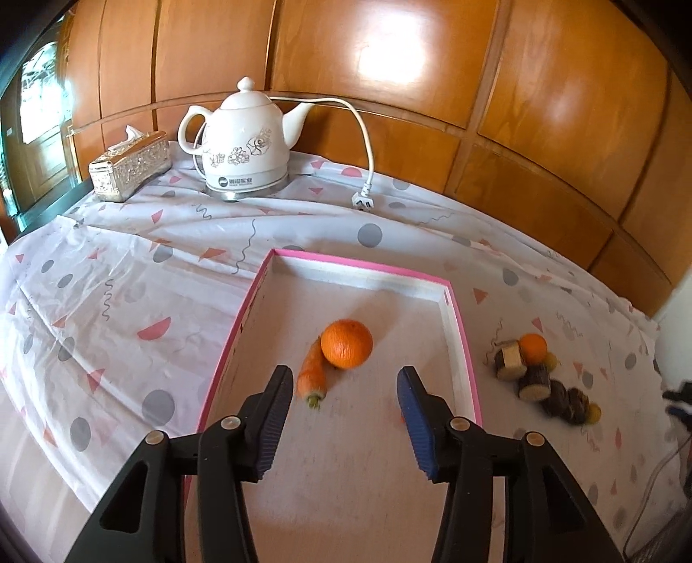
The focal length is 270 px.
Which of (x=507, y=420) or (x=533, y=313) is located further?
(x=533, y=313)

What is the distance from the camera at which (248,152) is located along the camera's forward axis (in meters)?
0.328

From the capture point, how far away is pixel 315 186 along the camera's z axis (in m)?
0.435

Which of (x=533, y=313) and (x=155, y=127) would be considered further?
(x=155, y=127)

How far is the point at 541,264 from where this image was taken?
1.305 feet

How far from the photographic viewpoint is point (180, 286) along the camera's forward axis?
0.245m

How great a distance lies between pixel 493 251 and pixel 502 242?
9.5 cm

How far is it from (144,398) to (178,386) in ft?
0.115

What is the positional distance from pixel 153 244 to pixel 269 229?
0.161 m

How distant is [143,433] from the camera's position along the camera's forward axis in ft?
0.461

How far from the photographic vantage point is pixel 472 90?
292 millimetres

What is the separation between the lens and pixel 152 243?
0.904 feet

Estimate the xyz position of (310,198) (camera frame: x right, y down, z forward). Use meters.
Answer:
(-0.053, -0.164, 0.397)

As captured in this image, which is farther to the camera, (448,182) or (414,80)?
(448,182)

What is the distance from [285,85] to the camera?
1.215 feet

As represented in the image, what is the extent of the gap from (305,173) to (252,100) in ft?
0.601

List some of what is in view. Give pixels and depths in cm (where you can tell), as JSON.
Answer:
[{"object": "white kettle", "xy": [245, 143], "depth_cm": 31.7}, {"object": "tissue box", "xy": [130, 165]}, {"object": "patterned tablecloth", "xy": [130, 303], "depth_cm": 21.9}, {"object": "pink-rimmed tray", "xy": [461, 329], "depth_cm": 22.1}, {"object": "carrot", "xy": [312, 373], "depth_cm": 18.4}]

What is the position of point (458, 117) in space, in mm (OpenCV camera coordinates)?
(192, -310, 336)
